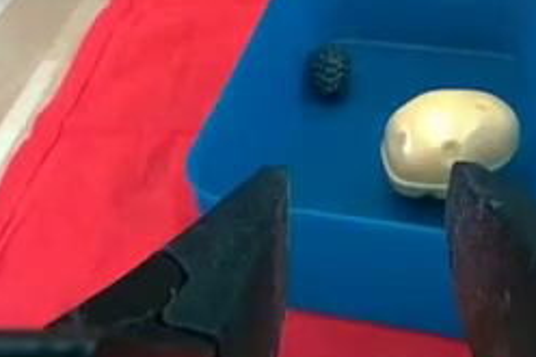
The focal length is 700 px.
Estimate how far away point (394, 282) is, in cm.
22.7
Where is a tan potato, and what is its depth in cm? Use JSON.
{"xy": [452, 139], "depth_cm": 27.8}
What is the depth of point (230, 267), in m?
0.071
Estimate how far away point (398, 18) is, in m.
0.372
